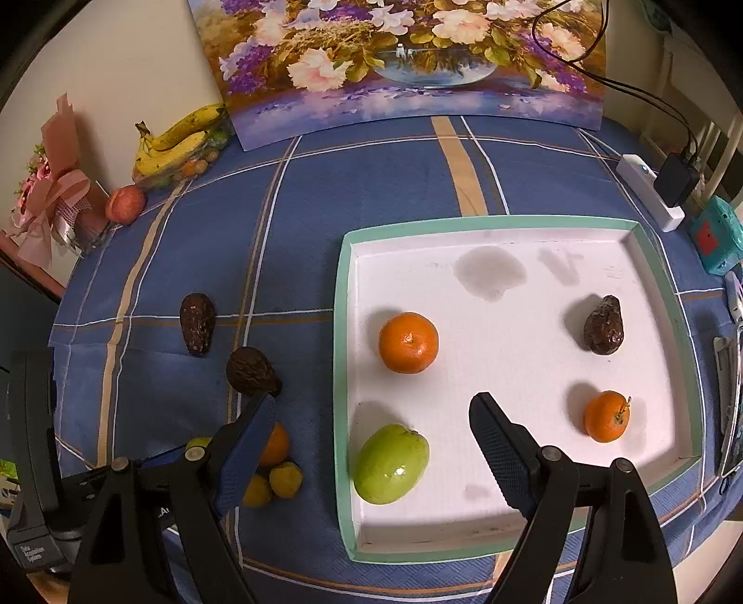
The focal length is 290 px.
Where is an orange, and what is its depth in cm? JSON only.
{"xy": [408, 338], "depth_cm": 16.9}
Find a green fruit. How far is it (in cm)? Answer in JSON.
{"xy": [393, 460], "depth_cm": 13.9}
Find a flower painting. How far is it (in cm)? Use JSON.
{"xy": [323, 87], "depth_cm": 29.1}
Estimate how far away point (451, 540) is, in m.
0.139
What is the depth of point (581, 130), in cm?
27.9
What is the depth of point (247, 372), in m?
0.187
